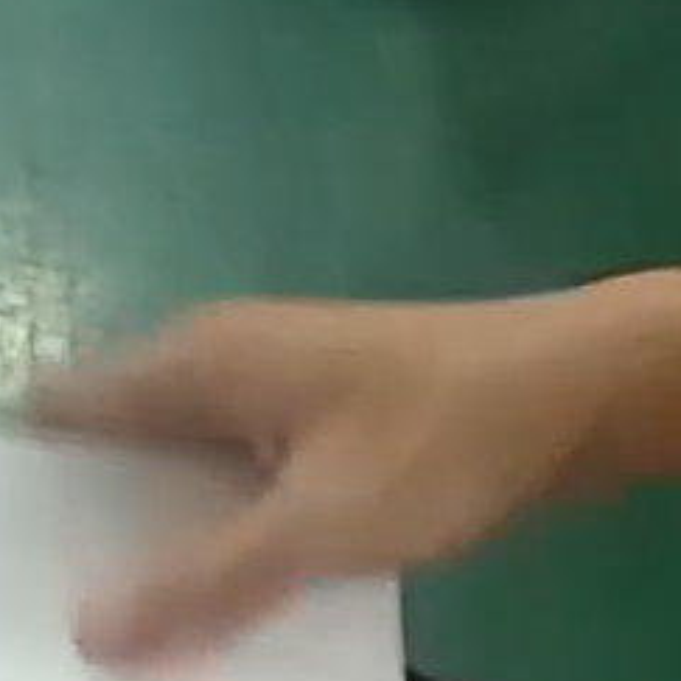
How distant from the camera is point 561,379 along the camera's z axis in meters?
0.324

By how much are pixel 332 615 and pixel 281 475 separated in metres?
0.030

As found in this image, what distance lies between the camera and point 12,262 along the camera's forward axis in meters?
0.534

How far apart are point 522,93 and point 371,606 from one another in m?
0.554

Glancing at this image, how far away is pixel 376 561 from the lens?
339 millimetres

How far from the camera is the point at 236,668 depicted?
1.124 ft

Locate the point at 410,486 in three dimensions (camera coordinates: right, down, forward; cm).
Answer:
(1.4, 2.8, 33.3)

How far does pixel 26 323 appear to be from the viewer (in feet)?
1.683

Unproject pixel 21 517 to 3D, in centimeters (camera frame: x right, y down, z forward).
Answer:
(-6.3, 3.5, 34.0)

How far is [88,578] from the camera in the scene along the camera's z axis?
1.117 feet

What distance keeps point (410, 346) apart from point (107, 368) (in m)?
0.063

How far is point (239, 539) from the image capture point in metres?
0.340

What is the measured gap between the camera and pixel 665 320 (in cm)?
32.5

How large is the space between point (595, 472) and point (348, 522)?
50mm

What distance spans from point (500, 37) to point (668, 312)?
532 millimetres

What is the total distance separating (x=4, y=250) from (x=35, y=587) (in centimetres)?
21.8

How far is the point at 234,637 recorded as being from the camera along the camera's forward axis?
34.2 cm

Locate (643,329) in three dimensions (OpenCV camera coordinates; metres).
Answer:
(0.058, -0.002, 0.323)
